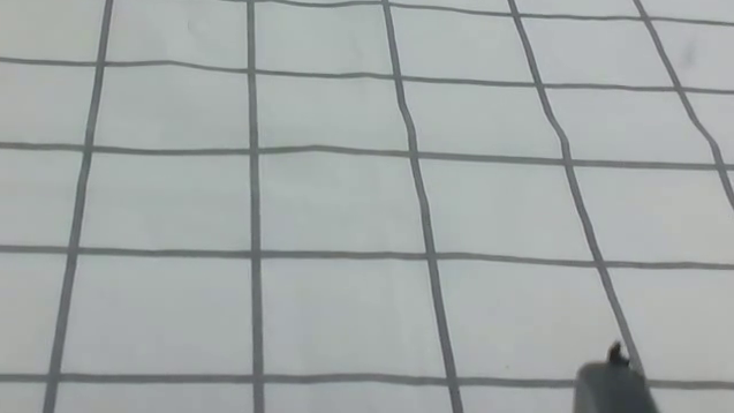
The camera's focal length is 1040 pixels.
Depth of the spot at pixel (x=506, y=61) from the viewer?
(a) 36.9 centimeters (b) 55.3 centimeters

a

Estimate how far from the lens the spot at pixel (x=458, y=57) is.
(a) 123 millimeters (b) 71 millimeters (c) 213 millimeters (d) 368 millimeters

d

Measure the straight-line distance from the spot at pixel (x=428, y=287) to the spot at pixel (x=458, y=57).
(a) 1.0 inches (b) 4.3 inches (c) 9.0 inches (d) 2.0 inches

b

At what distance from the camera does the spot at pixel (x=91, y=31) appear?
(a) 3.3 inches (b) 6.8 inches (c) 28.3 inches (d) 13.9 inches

d

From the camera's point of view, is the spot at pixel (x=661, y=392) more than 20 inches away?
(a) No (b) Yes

a

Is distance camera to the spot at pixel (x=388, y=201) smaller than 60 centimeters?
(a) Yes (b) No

a

